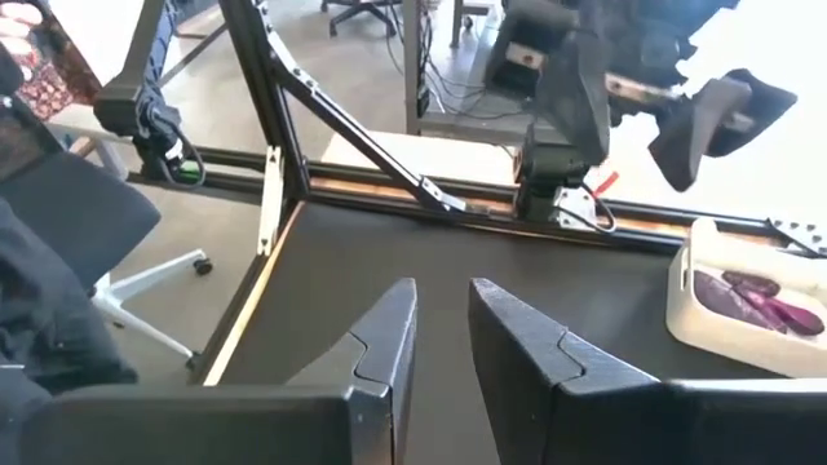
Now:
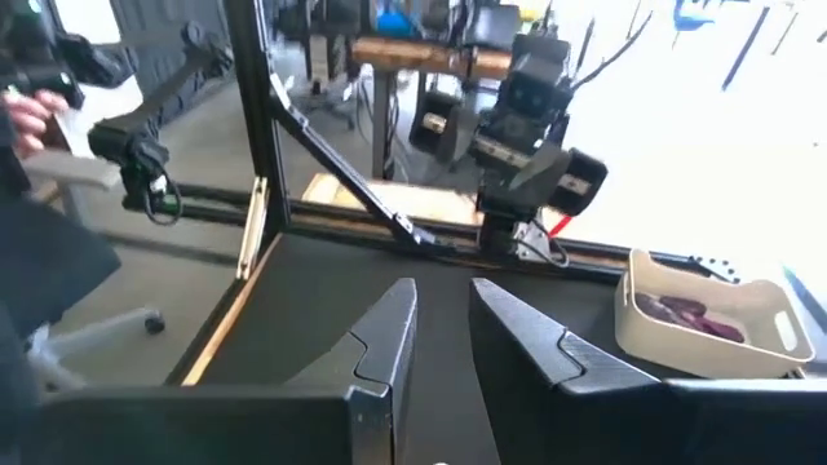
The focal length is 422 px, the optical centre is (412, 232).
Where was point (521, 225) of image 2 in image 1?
[564, 190]
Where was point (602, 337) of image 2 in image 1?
[652, 321]
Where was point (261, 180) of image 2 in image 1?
[274, 149]
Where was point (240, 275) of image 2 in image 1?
[262, 251]
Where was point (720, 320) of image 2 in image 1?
[795, 303]
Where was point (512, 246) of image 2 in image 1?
[552, 212]
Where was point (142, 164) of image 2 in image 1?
[158, 129]
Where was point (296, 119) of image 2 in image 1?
[303, 82]
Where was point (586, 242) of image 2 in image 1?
[639, 204]
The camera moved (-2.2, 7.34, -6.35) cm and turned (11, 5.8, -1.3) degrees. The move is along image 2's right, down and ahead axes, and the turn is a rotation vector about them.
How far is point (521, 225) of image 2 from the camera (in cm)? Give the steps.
Match in image 1: (564, 190)
Lens distortion: small
Corrected for the turn = (564, 190) rotated by (-11, -5.8, 1.3) degrees = (517, 274)
Parallax in y = 274 − 225 = 49 px
Pixels from centre = 274 − 232 = 42 px
Depth = (focal length × move down − pixels from centre × move ahead) / parallax = (422 × 7.34 − 42 × (-6.35)) / 49 = (3097.48 − (-266.7)) / 49 = 3364.18 / 49 = 68.7 cm
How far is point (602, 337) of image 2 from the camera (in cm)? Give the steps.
Match in image 1: (652, 321)
Lens distortion: small
Corrected for the turn = (652, 321) rotated by (-11, -5.8, 1.3) degrees = (608, 408)
Parallax in y = 408 − 337 = 71 px
Pixels from centre = 408 − 232 = 176 px
Depth = (focal length × move down − pixels from centre × move ahead) / parallax = (422 × 7.34 − 176 × (-6.35)) / 71 = (3097.48 − (-1117.6)) / 71 = 4215.08 / 71 = 59.4 cm
